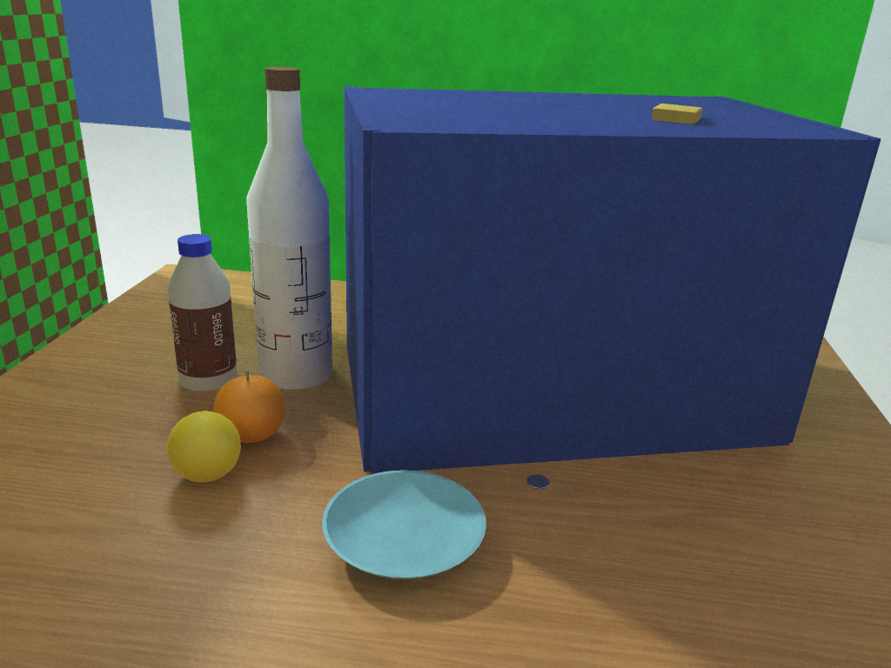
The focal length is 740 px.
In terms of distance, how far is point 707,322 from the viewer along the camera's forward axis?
2.012 feet

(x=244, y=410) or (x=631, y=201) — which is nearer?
(x=631, y=201)

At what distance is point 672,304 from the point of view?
60.0 centimetres

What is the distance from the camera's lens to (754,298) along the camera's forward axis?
612 mm

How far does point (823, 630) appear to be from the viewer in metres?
0.485

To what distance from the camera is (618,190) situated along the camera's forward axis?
54.9 cm

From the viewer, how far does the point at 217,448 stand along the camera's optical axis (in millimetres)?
571

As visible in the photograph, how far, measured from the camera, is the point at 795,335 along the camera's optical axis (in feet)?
2.084

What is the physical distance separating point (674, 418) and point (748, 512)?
0.325 ft

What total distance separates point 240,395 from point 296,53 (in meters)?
0.604

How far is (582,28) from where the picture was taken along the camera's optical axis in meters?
0.963

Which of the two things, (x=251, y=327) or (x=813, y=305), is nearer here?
(x=813, y=305)

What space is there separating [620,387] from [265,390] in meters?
0.303

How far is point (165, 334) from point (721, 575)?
0.628 meters

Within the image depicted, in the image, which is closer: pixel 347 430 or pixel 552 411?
pixel 552 411

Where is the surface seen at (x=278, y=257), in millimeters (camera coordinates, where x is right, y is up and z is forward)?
(-155, 71, 680)

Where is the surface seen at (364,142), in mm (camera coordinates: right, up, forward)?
(-56, 131, 504)
